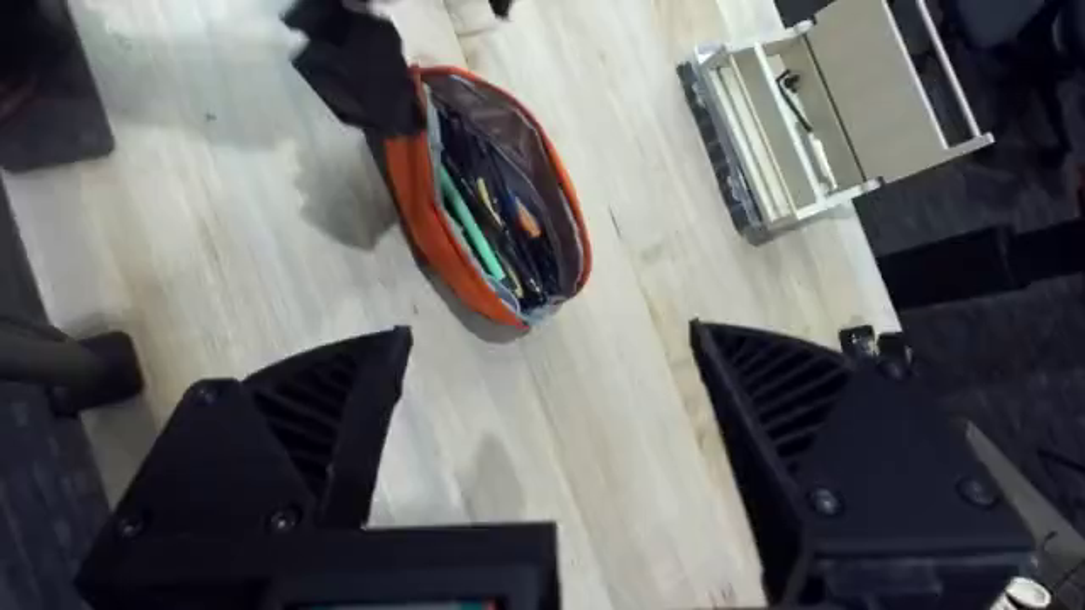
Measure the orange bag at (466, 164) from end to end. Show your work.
True span ≈ 21.7 cm
Endpoints: (415, 67), (545, 314)
Span in the image = √((545 - 415)² + (314 - 67)²) = 279 px
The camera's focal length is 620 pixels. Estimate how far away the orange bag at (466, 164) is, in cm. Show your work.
Distance from the camera = focal length · true span / span in the image = 620 · 21.7 / 279 = 48.2 cm
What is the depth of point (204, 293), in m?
0.46
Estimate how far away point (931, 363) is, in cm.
183.5
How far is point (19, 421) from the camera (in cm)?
95.9
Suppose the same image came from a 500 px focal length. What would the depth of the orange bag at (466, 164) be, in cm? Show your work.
Distance from the camera = focal length · true span / span in the image = 500 · 21.7 / 279 = 38.9 cm
